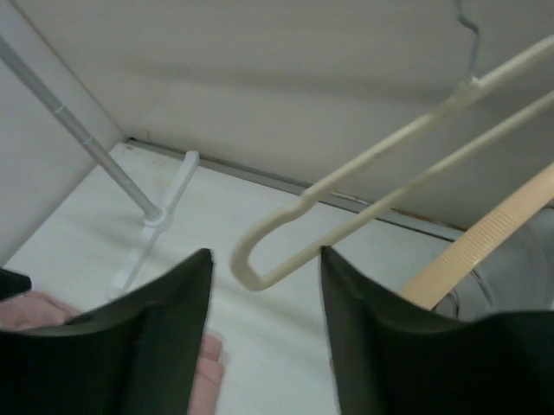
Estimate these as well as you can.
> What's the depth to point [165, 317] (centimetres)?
9.0
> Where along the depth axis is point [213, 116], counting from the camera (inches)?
26.9
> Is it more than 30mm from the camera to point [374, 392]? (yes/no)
yes
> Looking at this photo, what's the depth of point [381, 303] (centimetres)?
8.5
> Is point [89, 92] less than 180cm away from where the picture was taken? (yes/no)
yes
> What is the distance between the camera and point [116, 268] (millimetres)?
700
